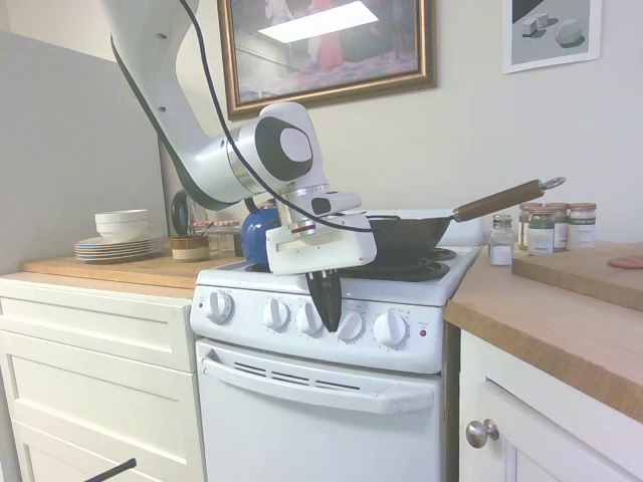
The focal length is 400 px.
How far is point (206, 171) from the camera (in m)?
0.519
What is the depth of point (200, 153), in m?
0.526
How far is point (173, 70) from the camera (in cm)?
50.2
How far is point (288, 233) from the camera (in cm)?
62.4
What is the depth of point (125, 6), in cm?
40.0
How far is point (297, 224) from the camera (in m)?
0.590
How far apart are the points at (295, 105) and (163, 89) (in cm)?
18.0
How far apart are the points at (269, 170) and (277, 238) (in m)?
0.175
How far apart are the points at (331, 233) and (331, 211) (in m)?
0.041
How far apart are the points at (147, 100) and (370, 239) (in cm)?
33.7
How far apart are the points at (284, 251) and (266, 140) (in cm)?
21.0
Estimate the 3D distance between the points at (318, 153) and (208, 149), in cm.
16.2
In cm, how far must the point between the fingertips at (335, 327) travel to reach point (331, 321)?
1.9
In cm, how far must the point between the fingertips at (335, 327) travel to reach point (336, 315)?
2.5
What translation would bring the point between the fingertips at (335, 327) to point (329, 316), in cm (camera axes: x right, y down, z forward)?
-1.0, -2.0, -1.2
